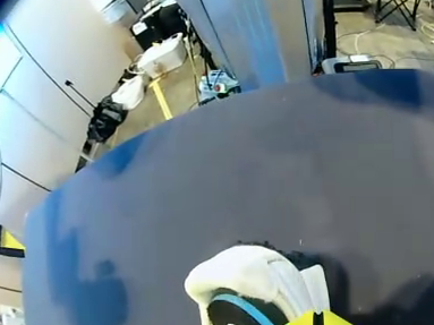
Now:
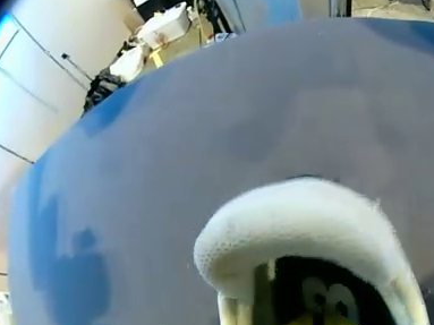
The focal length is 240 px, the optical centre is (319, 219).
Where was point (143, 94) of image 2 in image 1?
[147, 148]
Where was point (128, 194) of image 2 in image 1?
[143, 233]
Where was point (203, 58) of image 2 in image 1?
[196, 119]
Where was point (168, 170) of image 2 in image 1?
[174, 216]
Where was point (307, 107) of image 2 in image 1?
[274, 168]
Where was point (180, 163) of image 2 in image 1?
[183, 212]
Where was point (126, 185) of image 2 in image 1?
[141, 225]
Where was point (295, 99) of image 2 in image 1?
[265, 161]
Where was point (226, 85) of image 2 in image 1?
[214, 147]
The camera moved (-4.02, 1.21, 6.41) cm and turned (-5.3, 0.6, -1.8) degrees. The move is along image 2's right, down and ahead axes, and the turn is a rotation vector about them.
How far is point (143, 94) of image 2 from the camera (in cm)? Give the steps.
Match in image 1: (147, 148)
Lens distortion: too large to triangulate
Estimated depth ≈ 20.5 cm
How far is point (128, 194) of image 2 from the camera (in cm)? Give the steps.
Match in image 1: (143, 233)
Lens distortion: too large to triangulate
Estimated depth ≈ 17.8 cm
